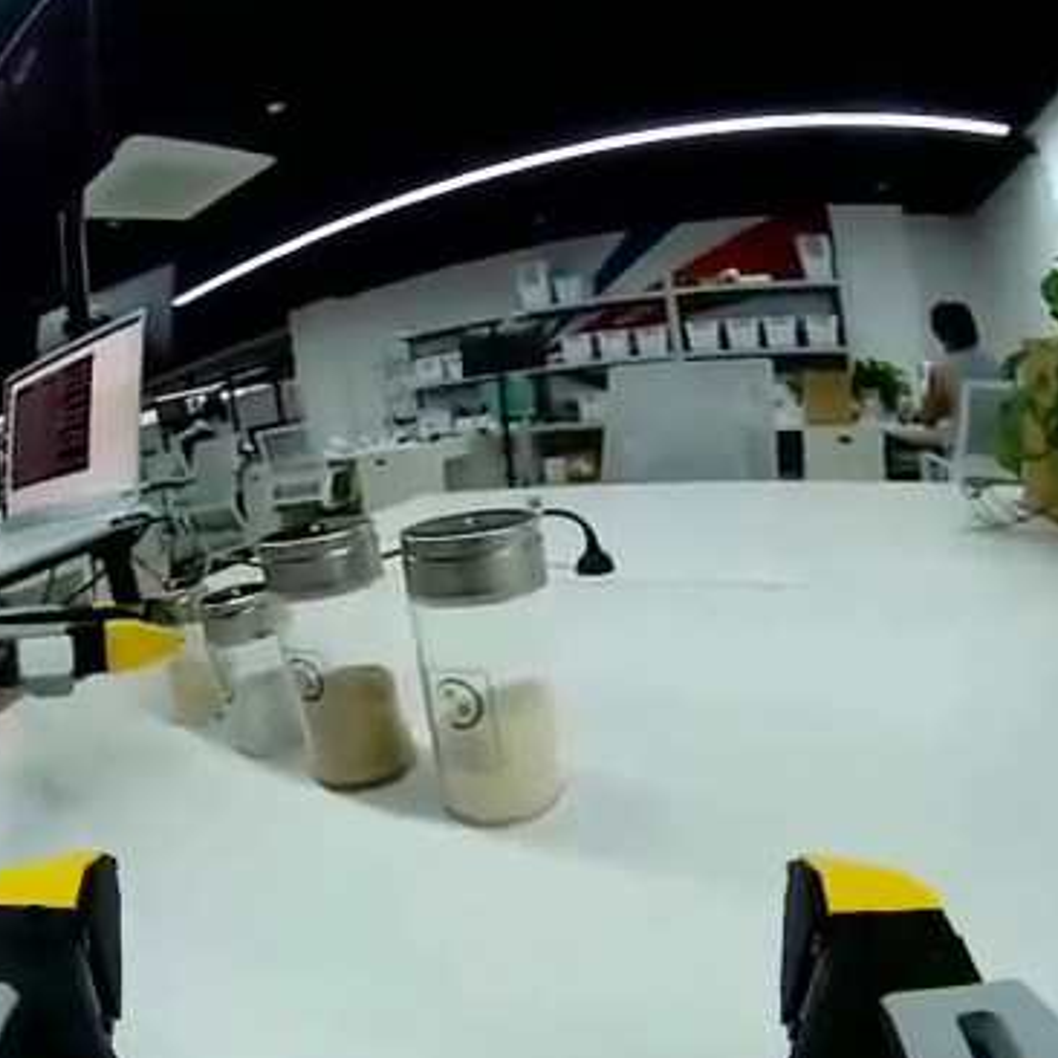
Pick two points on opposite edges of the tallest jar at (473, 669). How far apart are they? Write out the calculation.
Physical size ~ 4.8 cm
Edges: (422, 678), (544, 659)
Size in the image = sqrt((544 - 422)**2 + (678 - 659)**2) = 123 px
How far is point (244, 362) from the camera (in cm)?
548.7
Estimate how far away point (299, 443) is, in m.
3.943
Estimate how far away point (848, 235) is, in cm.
349.3
